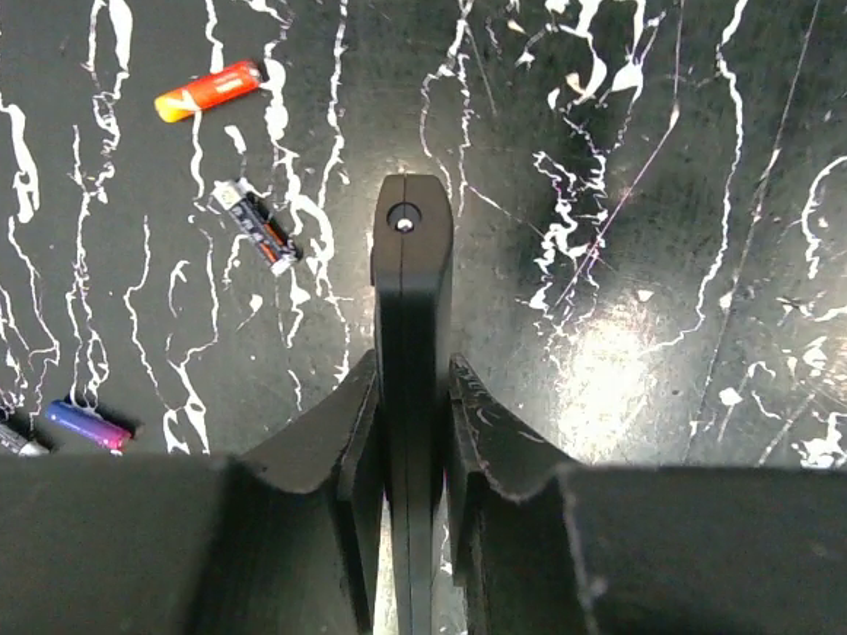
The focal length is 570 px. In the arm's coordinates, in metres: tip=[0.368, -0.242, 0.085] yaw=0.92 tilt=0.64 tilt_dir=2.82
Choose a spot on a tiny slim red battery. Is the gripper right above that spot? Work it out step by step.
Tiny slim red battery: at (241, 77)
Spot straight below the gripper: (464, 292)
Offset right in the image ≈ -0.085 m
Offset up in the image ≈ 0.079 m
Image right, in the arm's axes = (cos(yaw), sin(yaw)) = (cos(0.92), sin(0.92)) = (0.606, 0.796)
Image up, in the arm's axes = (-sin(yaw), cos(yaw)) = (-0.796, 0.606)
Move = offset right * image right + offset up * image up = -0.085 * (0.606, 0.796) + 0.079 * (-0.796, 0.606) = (-0.114, -0.020) m
New position = tip + move = (0.368, -0.242) + (-0.114, -0.020) = (0.254, -0.262) m
Length of the move = sqrt((-0.114)^2 + (-0.020)^2) = 0.116 m
Lined up (within 0.02 m)? 0.116 >= 0.02, so no
